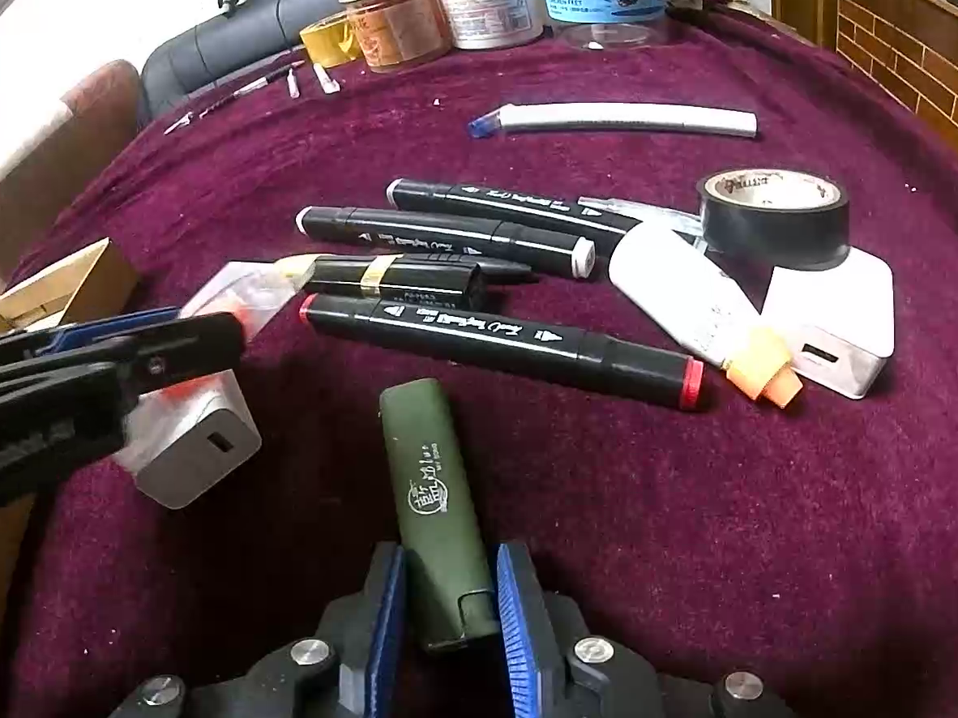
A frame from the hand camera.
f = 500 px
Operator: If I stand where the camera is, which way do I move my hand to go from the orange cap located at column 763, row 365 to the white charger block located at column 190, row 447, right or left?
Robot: left
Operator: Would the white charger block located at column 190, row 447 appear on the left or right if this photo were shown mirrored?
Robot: right
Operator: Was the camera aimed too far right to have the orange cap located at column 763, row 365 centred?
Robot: no
